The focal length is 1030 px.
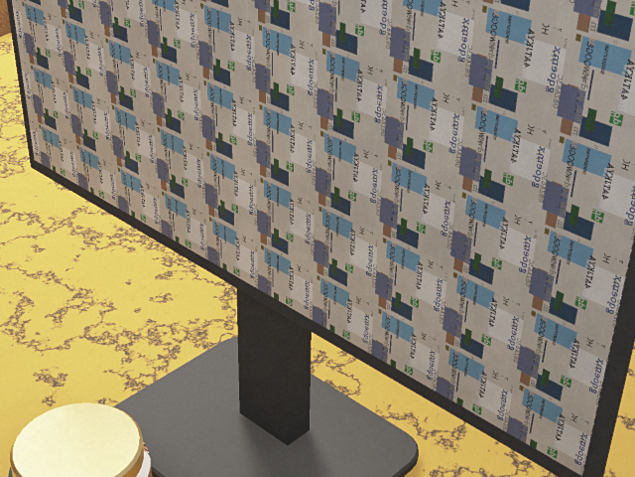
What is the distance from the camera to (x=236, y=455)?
2.648ft

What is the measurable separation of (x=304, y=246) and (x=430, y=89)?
0.557 ft

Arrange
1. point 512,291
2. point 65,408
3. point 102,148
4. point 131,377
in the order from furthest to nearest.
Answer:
point 131,377 > point 102,148 > point 65,408 > point 512,291

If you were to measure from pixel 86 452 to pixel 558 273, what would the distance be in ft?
0.990

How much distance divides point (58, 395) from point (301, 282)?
0.947ft

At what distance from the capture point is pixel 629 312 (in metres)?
0.528

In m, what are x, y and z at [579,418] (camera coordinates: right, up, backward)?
(0.147, -0.101, -0.578)

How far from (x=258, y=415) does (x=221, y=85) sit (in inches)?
11.17

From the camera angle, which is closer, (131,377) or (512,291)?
(512,291)

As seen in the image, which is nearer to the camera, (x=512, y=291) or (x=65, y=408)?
(x=512, y=291)

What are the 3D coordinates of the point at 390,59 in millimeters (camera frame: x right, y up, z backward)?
(40, 99, -573)

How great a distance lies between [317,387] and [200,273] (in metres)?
0.217

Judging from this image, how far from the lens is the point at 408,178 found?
1.964ft

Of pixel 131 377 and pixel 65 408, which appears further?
pixel 131 377

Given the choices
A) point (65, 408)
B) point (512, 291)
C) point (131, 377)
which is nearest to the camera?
point (512, 291)

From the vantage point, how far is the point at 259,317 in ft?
2.545

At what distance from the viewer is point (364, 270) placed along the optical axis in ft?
2.154

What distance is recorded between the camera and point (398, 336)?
65.9 centimetres

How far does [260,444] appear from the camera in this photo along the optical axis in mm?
818

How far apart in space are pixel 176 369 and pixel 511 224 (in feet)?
1.388

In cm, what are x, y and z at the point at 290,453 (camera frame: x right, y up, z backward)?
(-2.1, -16.8, -81.0)

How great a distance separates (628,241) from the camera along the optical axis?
0.511 m

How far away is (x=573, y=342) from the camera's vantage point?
56.0cm
